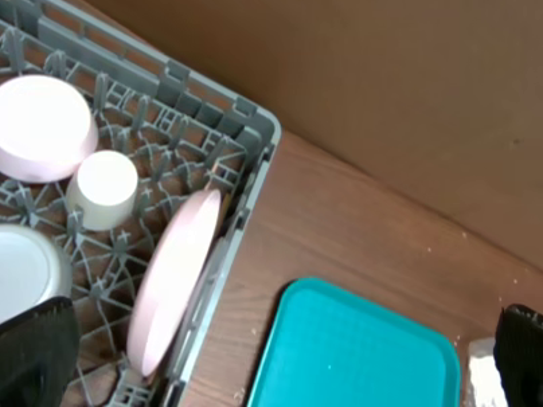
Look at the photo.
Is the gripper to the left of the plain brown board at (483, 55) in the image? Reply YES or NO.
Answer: YES
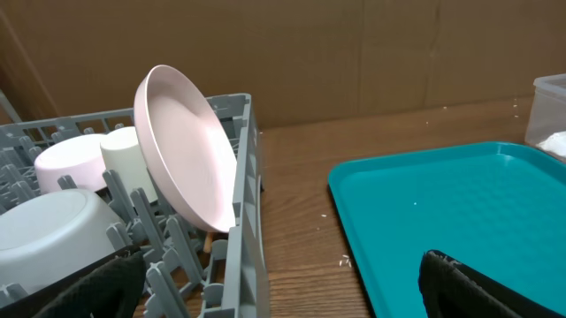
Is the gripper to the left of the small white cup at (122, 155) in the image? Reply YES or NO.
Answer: NO
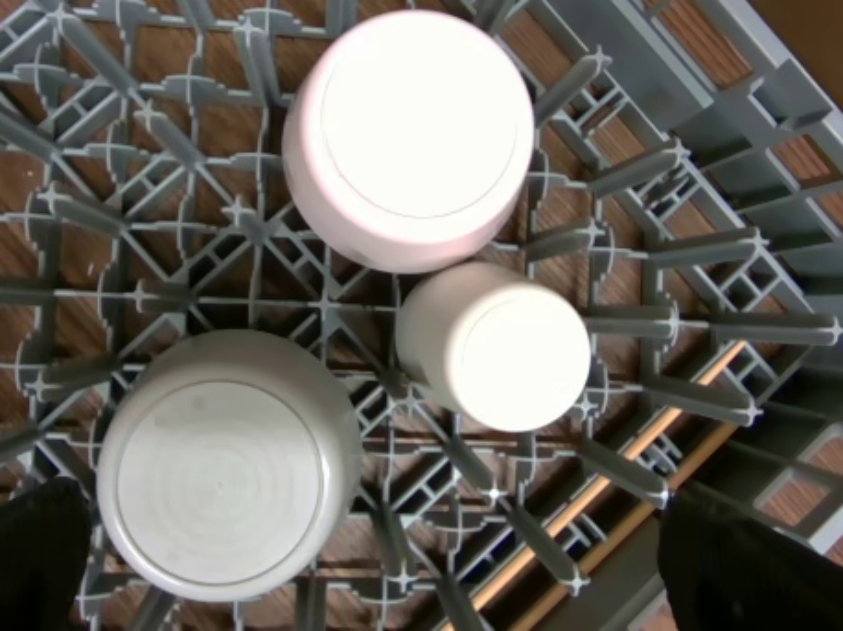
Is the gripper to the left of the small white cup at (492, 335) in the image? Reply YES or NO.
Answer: YES
